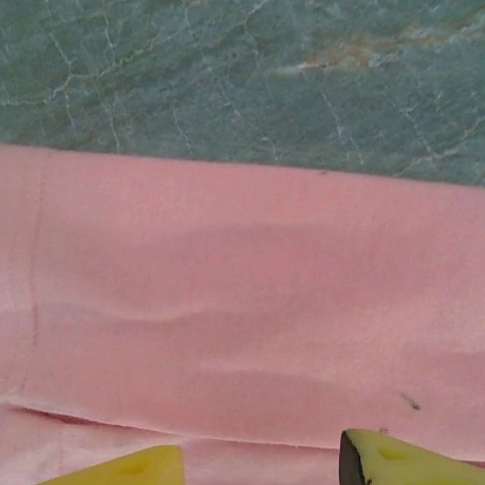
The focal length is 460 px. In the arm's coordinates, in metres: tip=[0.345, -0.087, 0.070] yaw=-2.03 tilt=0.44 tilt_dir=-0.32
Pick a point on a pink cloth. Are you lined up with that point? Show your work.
Pink cloth: pixel (296, 294)
Going straight down, the gripper lands at: (273, 386)
Error right in the image ≈ 0.008 m
Error up in the image ≈ 0.029 m
Image right, in the arm's axes = (cos(yaw), sin(yaw)) = (cos(-2.03), sin(-2.03)) = (-0.443, -0.896)
Image up, in the arm's axes = (-sin(yaw), cos(yaw)) = (0.896, -0.443)
Move = error right × image right + error up × image up = 0.008 × (-0.443, -0.896) + 0.029 × (0.896, -0.443) = (0.022, -0.020) m
New position = tip + move = (0.345, -0.087) + (0.022, -0.020) = (0.367, -0.107) m
Distance to move = √(0.022² + (-0.020)²) = 0.030 m
Lined up (within 0.02 m)? 0.030 ≥ 0.02, so no
